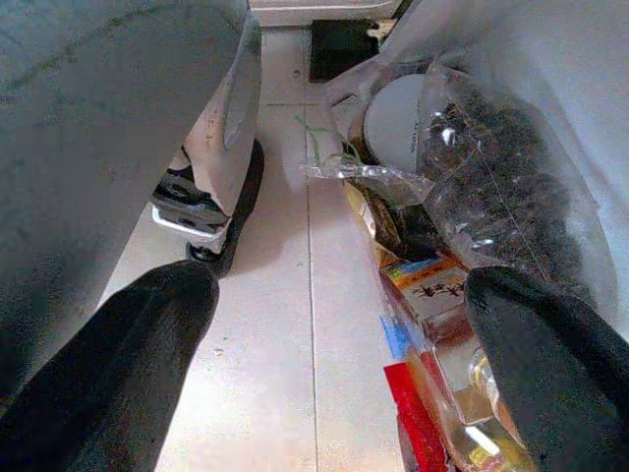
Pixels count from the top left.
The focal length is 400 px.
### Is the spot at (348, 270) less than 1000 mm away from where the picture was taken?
Yes.

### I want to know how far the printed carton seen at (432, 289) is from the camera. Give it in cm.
The depth is 33.5 cm.

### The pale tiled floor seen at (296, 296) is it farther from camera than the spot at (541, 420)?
Yes.

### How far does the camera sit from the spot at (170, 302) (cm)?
Roughly 7.5 cm from the viewpoint.

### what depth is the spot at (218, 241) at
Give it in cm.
It's 43.8 cm away.

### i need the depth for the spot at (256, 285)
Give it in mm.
Estimated at 573 mm.

